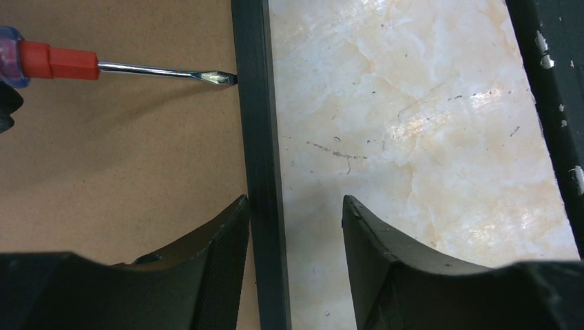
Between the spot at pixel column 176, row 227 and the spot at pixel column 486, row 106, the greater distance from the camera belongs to the spot at pixel column 176, row 227.
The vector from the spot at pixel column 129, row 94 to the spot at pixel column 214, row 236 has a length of 11.3 cm.
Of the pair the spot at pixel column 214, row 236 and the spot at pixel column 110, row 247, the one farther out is the spot at pixel column 110, row 247.
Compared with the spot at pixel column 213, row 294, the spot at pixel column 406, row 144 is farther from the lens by 6.9 cm.
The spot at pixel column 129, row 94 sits 16.1 cm from the camera.
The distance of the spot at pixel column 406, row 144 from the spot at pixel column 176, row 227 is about 13.5 cm.
